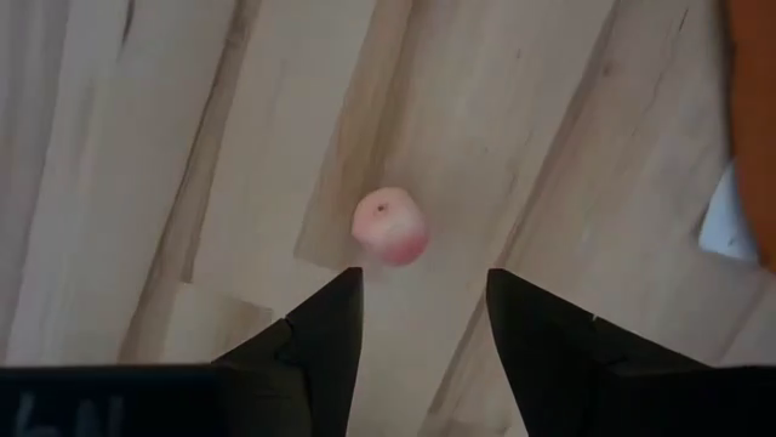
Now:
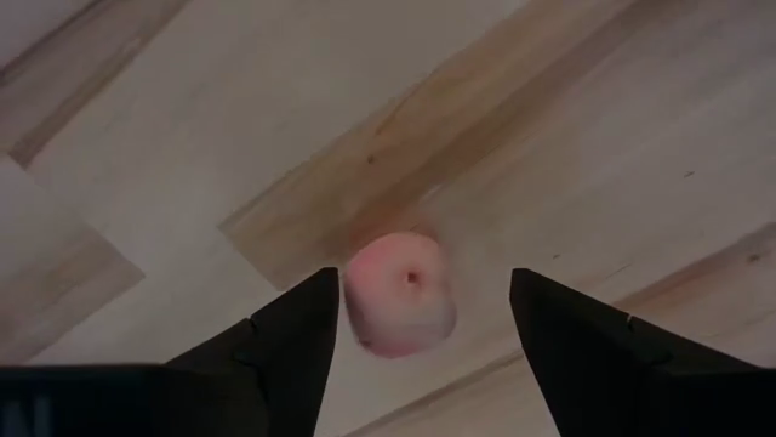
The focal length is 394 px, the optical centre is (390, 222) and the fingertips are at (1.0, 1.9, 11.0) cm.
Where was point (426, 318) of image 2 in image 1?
[405, 226]
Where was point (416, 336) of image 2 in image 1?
[408, 243]
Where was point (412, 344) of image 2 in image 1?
[411, 248]
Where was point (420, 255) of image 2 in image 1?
[385, 196]
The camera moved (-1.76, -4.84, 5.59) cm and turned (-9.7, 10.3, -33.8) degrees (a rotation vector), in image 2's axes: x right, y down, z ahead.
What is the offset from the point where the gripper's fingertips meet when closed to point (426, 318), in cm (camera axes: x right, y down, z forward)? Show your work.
Same point in image 1: (405, 226)
Lens distortion: small
With the camera's turn undone = (405, 226) rotated by (9.7, -10.3, 33.8) degrees = (352, 149)
Disparity in y = 149 - 318 = -169 px
Pixels from centre = 149 - 222 = -73 px
Depth = (focal length × move down - pixels from centre × move ahead) / disparity = (394 × (-4.84) - (-73) × 5.59) / (-169) = (-1906.96 - (-408.07)) / (-169) = -1498.89 / (-169) = 8.9 cm
Right of the camera = (x - centre x) × depth / focal length = (426 - 390) × 8.9 / 394 = 0.8 cm
Down from the camera = (y - centre y) × depth / focal length = (318 - 222) × 8.9 / 394 = 2.2 cm
From the fingertips = (right, down, depth) - fingertips = (0.8, 2.2, 8.9) - (1.0, 1.9, 11.0) = (-0.2, 0.3, -2.1) cm
Between the fingers? yes
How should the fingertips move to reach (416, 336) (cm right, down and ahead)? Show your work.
Same point in image 1: (408, 243)
Lens distortion: small
With the camera's turn undone = (408, 243) rotated by (9.7, -10.3, 33.8) degrees = (345, 166)
Disparity in y = 166 - 336 = -170 px
Pixels from centre = 166 - 222 = -56 px
Depth = (focal length × move down - pixels from centre × move ahead) / disparity = (394 × (-4.84) - (-56) × 5.59) / (-170) = (-1906.96 - (-313.04)) / (-170) = -1593.92 / (-170) = 9.4 cm
Right of the camera = (x - centre x) × depth / focal length = (416 - 390) × 9.4 / 394 = 0.6 cm
Down from the camera = (y - centre y) × depth / focal length = (336 - 222) × 9.4 / 394 = 2.7 cm
From the fingertips = (right, down, depth) - fingertips = (0.6, 2.7, 9.4) - (1.0, 1.9, 11.0) = (-0.4, 0.8, -1.6) cm
Between the fingers? yes
